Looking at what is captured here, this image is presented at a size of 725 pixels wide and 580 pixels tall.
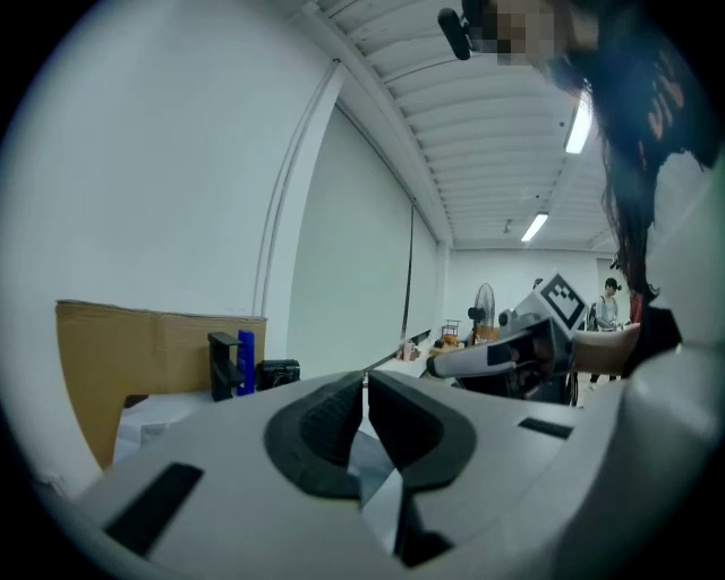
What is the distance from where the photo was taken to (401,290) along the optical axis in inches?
79.36

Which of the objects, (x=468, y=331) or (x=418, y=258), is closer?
(x=418, y=258)

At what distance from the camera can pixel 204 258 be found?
36.1 cm

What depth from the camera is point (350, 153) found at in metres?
1.114

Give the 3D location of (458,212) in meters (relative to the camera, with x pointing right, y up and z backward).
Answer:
(1.817, 1.455, -2.881)

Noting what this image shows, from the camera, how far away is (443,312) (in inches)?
139.19

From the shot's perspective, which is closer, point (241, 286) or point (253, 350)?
point (253, 350)

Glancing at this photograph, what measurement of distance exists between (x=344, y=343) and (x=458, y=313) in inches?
146.21

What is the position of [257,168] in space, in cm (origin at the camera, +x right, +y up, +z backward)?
(-35.8, 40.8, -45.5)

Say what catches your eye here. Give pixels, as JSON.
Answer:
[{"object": "pedestal fan", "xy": [486, 305]}]

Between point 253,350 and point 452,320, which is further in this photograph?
point 452,320

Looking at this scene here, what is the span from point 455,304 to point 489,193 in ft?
8.749

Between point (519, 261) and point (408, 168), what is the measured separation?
12.644 ft

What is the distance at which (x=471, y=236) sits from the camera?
372.0 cm

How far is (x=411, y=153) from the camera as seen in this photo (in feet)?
4.984

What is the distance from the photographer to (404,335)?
7.218ft

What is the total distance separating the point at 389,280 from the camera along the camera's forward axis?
1.717 m

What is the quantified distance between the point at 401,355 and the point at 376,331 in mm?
745
